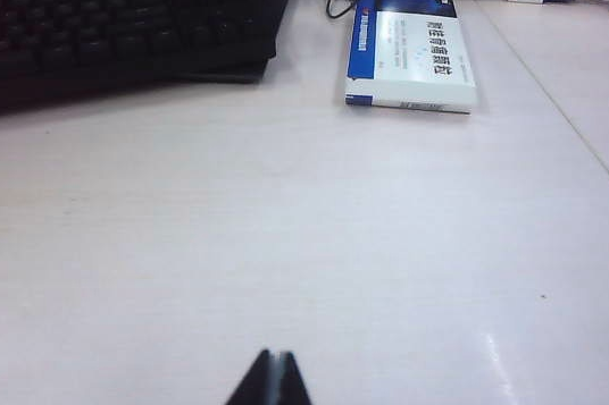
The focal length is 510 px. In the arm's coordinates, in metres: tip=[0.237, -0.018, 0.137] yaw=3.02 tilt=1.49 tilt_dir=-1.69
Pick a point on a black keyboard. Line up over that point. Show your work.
Black keyboard: at (63, 35)
Spot straight below the gripper: below the picture
Gap right in the picture ≈ -0.177 m
Gap up in the picture ≈ 0.288 m
Picture right, in the arm's axes = (cos(yaw), sin(yaw)) = (cos(3.02), sin(3.02)) = (-0.993, 0.121)
Picture up, in the arm's axes = (-sin(yaw), cos(yaw)) = (-0.121, -0.993)
Move = gap right × picture right + gap up × picture up = -0.177 × (-0.993, 0.121) + 0.288 × (-0.121, -0.993) = (0.141, -0.307) m
Goal = tip + move = (0.237, -0.018) + (0.141, -0.307) = (0.378, -0.325) m
Length of the move = √(0.141² + (-0.307)²) = 0.338 m
Lined up before moving (within 0.02 m)? 0.338 ≥ 0.02, so no
